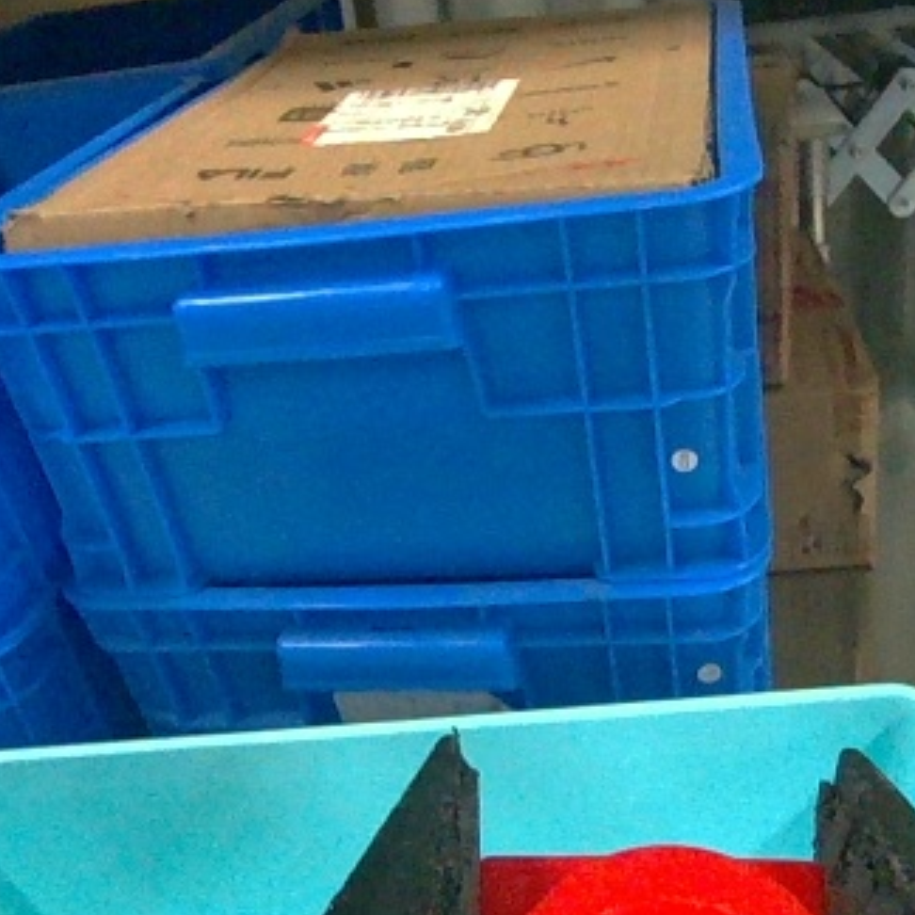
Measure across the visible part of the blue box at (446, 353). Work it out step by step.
Physical size: about 29.9 cm
Endpoints: (40, 452), (753, 279)
Apparent size = sqrt((753 - 40)^2 + (452 - 279)^2) = 734 px
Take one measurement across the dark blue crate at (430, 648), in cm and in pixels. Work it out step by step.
Physical size: about 29.7 cm
Endpoints: (120, 664), (766, 632)
Apparent size = sqrt((766 - 120)^2 + (664 - 632)^2) = 647 px
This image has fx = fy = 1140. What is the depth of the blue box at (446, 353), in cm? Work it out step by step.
Depth = focal length * physical size / apparent size = 1140 * 29.9 / 734 = 46.4 cm
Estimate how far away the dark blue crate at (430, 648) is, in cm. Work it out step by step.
Depth = focal length * physical size / apparent size = 1140 * 29.7 / 647 = 52.3 cm
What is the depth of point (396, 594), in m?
0.48
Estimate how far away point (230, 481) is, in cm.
46.7
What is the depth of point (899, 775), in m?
0.33
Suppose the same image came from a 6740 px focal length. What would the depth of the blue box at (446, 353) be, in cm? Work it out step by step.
Depth = focal length * physical size / apparent size = 6740 * 29.9 / 734 = 274.6 cm
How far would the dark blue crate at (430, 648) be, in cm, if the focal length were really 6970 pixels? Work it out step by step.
Depth = focal length * physical size / apparent size = 6970 * 29.7 / 647 = 320.0 cm
